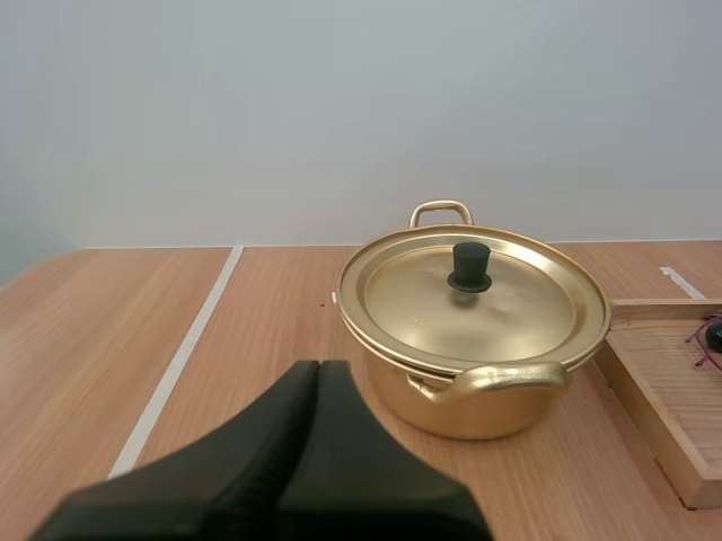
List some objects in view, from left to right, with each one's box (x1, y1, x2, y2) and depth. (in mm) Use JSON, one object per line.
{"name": "gold pot lid", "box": [338, 201, 610, 375], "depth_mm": 267}
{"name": "small black round object", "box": [448, 242, 492, 293], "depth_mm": 269}
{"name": "wooden tray", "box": [596, 299, 722, 508], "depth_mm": 280}

